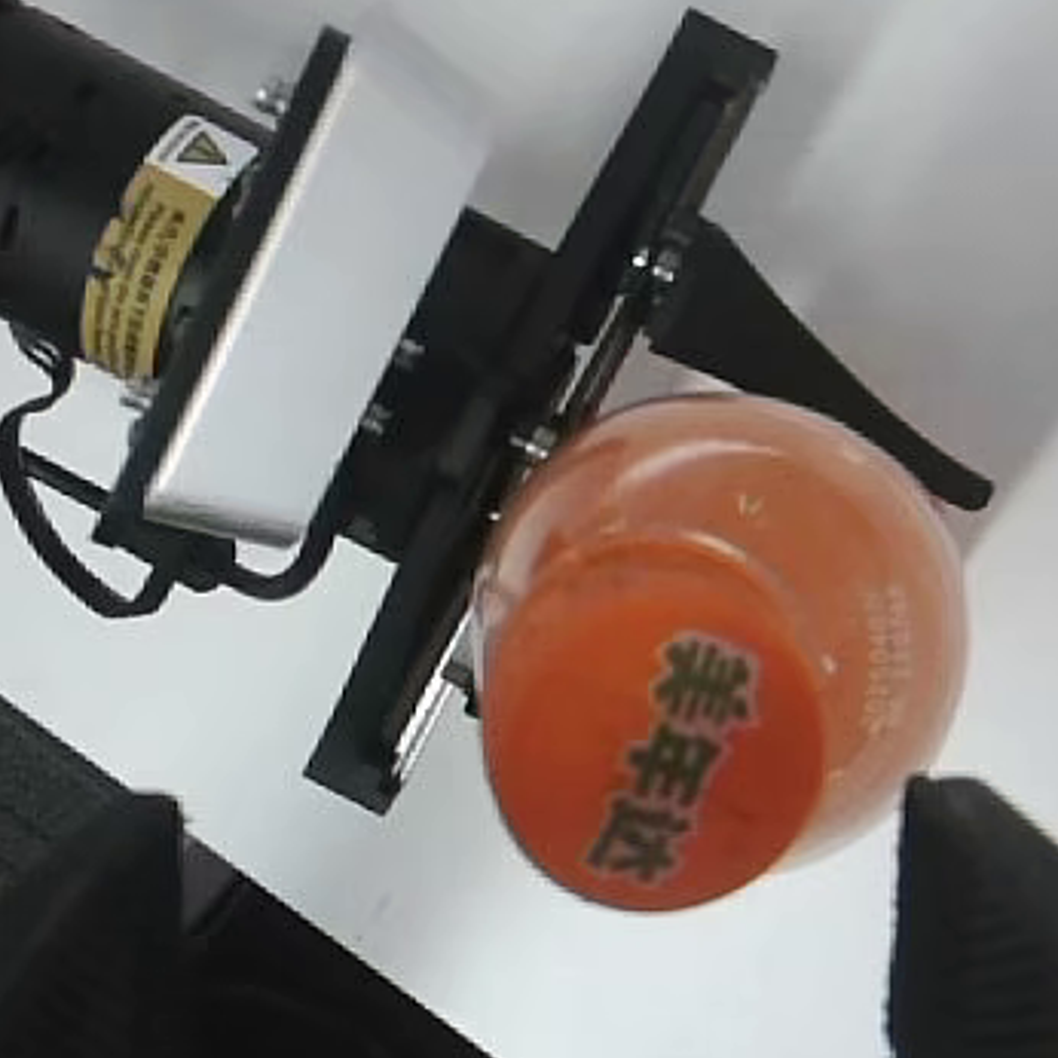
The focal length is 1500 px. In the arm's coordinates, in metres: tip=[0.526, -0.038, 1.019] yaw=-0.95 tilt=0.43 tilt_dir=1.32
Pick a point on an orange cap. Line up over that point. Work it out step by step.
Orange cap: at (649, 689)
Where the gripper would land: (570, 869)
Error right in the picture ≈ 0.007 m
Error up in the picture ≈ 0.016 m
Picture right, in the arm's axes = (cos(yaw), sin(yaw)) = (cos(-0.95), sin(-0.95)) = (0.582, -0.813)
Picture up, in the arm's axes = (-sin(yaw), cos(yaw)) = (0.813, 0.582)
Move = error right × picture right + error up × picture up = 0.007 × (0.582, -0.813) + 0.016 × (0.813, 0.582) = (0.017, 0.004) m
Target = tip + move = (0.526, -0.038) + (0.017, 0.004) = (0.543, -0.034) m
Distance to move = √(0.017² + 0.004²) = 0.017 m
Lined up before moving (within 0.02 m)? 0.017 < 0.02, so yes
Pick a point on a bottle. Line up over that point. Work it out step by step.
Bottle: at (723, 597)
Where the gripper would land: (570, 869)
Error right in the picture ≈ 0.013 m
Error up in the picture ≈ 0.023 m
Picture right, in the arm's axes = (cos(yaw), sin(yaw)) = (cos(-0.95), sin(-0.95)) = (0.582, -0.813)
Picture up, in the arm's axes = (-sin(yaw), cos(yaw)) = (0.813, 0.582)
Move = error right × picture right + error up × picture up = 0.013 × (0.582, -0.813) + 0.023 × (0.813, 0.582) = (0.026, 0.003) m
Target = tip + move = (0.526, -0.038) + (0.026, 0.003) = (0.552, -0.035) m
Distance to move = √(0.026² + 0.003²) = 0.026 m
Lined up before moving (within 0.02 m)? 0.026 ≥ 0.02, so no
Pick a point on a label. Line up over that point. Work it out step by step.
Label: at (194, 166)
Where the gripper would land: (570, 869)
Error right in the picture ≈ -0.099 m
Error up in the picture ≈ 0.083 m
Picture right, in the arm's axes = (cos(yaw), sin(yaw)) = (cos(-0.95), sin(-0.95)) = (0.582, -0.813)
Picture up, in the arm's axes = (-sin(yaw), cos(yaw)) = (0.813, 0.582)
Move = error right × picture right + error up × picture up = -0.099 × (0.582, -0.813) + 0.083 × (0.813, 0.582) = (0.010, 0.129) m
Target = tip + move = (0.526, -0.038) + (0.010, 0.129) = (0.536, 0.091) m
Distance to move = √(0.010² + 0.129²) = 0.129 m
Lined up before moving (within 0.02 m)? 0.129 ≥ 0.02, so no
